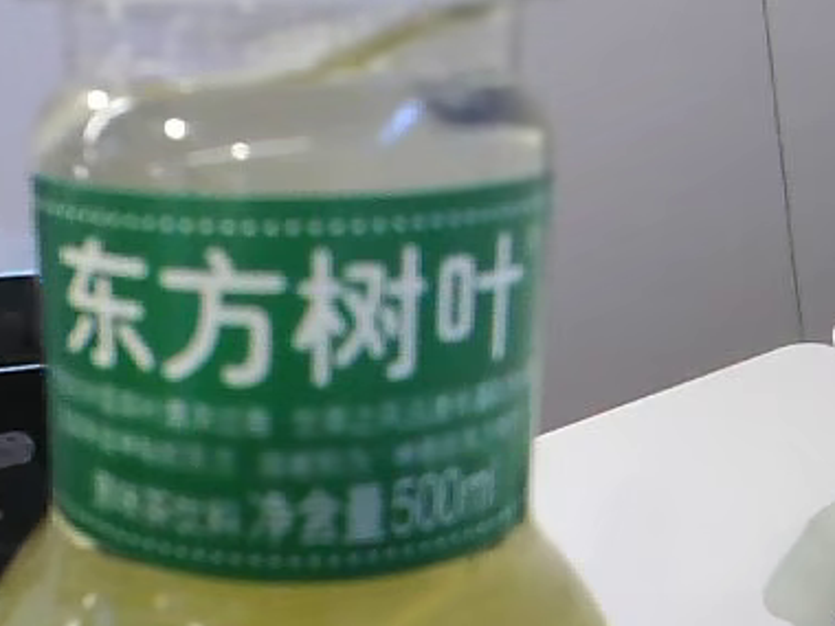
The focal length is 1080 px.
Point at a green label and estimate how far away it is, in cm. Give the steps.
Location: (293, 376)
Opposite edges: (291, 578), (293, 198)
Apparent span = sqrt((293 - 291)^2 + (578 - 198)^2) = 380 px
Real span: about 2.6 cm
Depth = focal length * real span / apparent span = 1080 * 2.6 / 380 = 7.4 cm
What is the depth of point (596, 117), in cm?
114.5
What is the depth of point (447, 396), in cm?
7.4
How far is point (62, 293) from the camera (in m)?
0.08
